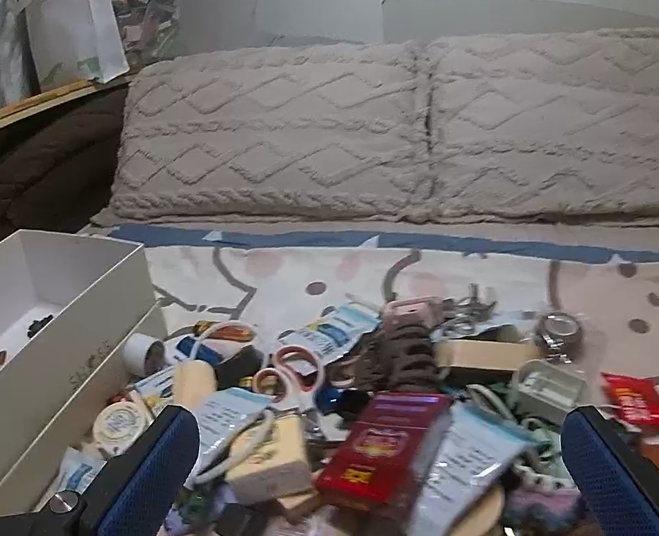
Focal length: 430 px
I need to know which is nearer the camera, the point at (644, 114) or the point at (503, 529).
the point at (503, 529)
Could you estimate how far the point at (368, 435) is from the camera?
around 0.254 m
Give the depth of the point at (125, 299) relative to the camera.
around 0.403 m
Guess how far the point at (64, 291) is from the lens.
around 0.508 m
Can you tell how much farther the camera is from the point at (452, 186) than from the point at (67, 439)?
around 0.374 m
